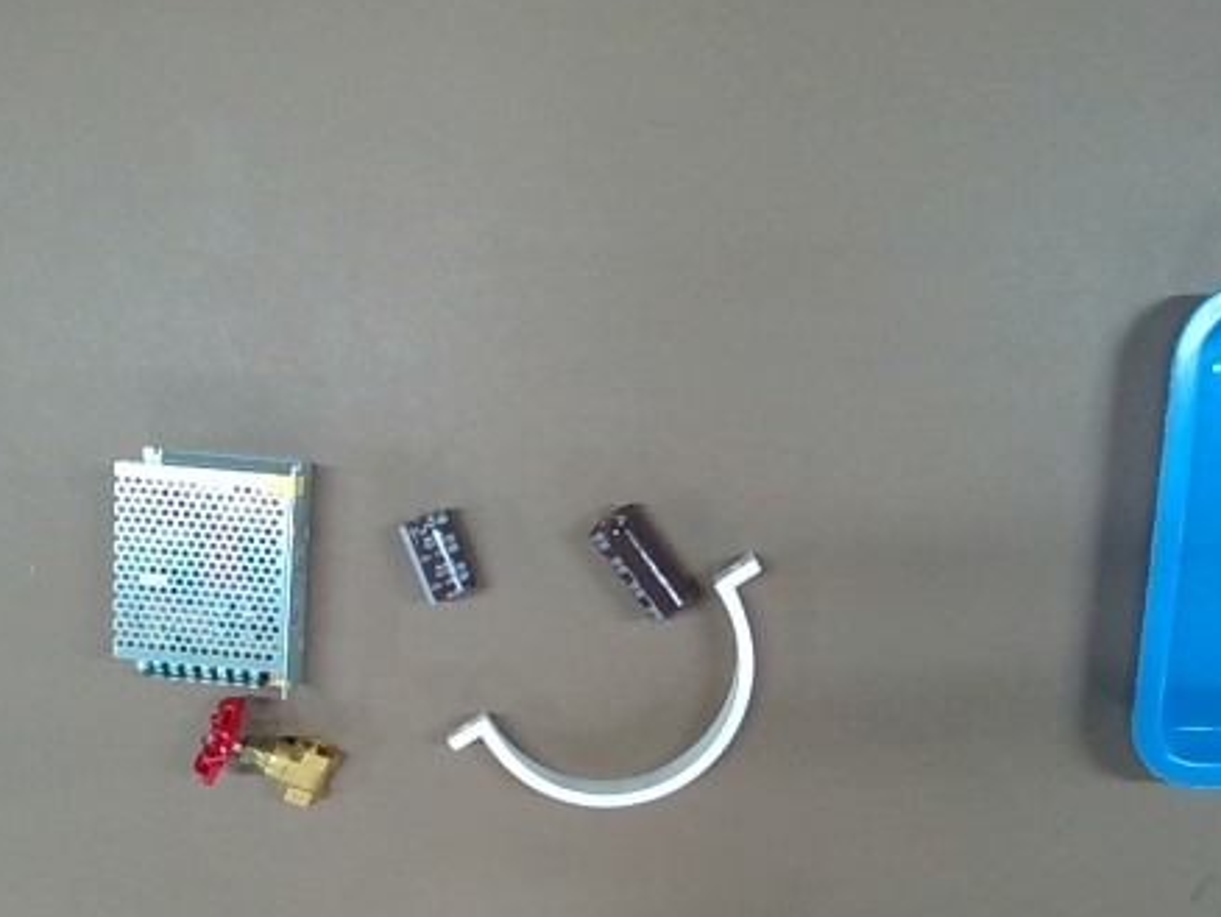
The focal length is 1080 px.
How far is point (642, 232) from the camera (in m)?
0.574
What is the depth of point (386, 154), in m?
0.575
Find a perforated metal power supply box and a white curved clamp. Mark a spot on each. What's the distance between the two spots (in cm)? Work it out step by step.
Perforated metal power supply box: at (207, 528), depth ≈ 58.3 cm
White curved clamp: at (606, 792), depth ≈ 61.7 cm
Difference across the image ≈ 26.3 cm
Depth difference = 61.7 - 58.3 = 3.4 cm
Distance = sqrt(difference across the image^2 + depth difference^2) = sqrt(26.3^2 + 3.4^2) = 26.5 cm
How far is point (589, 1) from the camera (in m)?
0.554
